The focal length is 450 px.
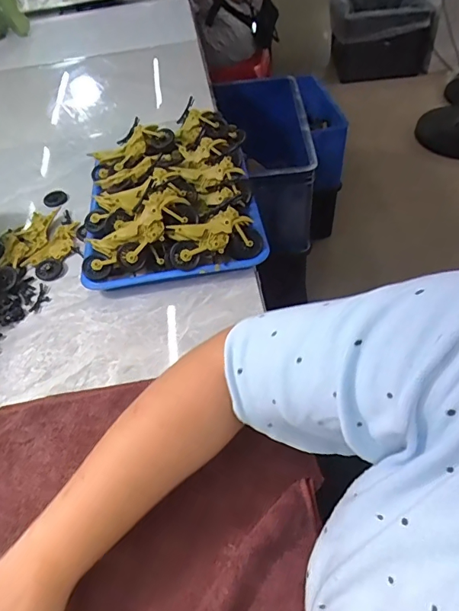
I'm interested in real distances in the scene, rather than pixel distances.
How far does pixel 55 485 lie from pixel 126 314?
0.225m

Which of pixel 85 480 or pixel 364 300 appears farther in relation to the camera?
pixel 85 480

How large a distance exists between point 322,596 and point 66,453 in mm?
278

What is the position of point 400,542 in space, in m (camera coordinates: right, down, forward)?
(0.097, 0.134, 0.255)

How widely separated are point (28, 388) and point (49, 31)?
1355 millimetres

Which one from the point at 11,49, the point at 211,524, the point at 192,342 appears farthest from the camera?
the point at 11,49

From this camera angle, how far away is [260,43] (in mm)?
1912

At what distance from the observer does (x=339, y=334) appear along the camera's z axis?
283 millimetres

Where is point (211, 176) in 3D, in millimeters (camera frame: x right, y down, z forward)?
(-26, -188, 658)

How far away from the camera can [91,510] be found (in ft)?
1.095

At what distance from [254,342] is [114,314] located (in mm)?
299

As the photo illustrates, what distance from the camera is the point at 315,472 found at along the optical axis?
0.427 metres

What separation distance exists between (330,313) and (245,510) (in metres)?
0.220

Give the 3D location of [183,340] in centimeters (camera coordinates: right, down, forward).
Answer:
(-5.7, 4.4, 55.4)

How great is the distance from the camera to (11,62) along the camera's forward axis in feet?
4.254

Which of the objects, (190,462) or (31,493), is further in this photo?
(31,493)

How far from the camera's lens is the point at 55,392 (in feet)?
1.701

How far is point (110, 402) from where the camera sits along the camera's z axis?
1.615 ft

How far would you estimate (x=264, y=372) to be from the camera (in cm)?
33.5

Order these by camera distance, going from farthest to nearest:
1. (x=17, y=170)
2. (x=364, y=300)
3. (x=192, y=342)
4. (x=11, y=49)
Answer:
(x=11, y=49)
(x=17, y=170)
(x=192, y=342)
(x=364, y=300)

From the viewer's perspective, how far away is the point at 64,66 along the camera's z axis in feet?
4.178

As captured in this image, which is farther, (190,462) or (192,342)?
(192,342)

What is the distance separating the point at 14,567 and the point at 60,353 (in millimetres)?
271
